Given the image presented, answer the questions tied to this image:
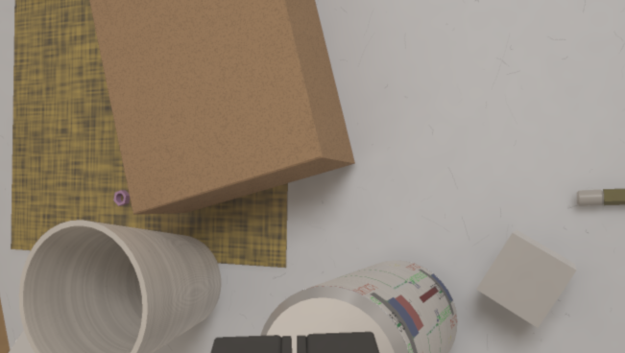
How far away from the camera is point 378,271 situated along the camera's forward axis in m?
0.29

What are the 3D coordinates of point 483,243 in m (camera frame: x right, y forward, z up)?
(0.094, 0.333, -0.037)

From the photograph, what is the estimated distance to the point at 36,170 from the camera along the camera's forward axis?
45.5cm

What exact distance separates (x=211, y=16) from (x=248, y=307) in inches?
7.09

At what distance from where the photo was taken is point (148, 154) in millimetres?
349

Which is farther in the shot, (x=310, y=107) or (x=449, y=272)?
(x=449, y=272)

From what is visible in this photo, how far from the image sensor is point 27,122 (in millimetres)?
460

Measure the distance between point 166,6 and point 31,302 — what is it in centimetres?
18.5

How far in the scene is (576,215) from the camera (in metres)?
0.32

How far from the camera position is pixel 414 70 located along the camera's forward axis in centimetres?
35.1

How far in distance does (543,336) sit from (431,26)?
0.593ft

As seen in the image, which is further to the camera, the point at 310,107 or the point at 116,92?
the point at 116,92

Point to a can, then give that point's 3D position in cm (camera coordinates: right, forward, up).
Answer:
[384, 309], at (2.8, 23.5, -5.2)

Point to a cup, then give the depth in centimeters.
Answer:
[105,296], 37.9 centimeters

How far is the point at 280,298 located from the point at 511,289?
144mm

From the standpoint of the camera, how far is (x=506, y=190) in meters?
0.33

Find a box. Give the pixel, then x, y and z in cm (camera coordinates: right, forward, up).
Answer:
[218,83], at (-5.2, 33.3, 5.1)

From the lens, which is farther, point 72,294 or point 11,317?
point 11,317

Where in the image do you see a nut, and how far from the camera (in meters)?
[118,198], 0.423 meters

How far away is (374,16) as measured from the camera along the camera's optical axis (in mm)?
361

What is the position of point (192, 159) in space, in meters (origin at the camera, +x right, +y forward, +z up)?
(-0.067, 0.338, 0.009)
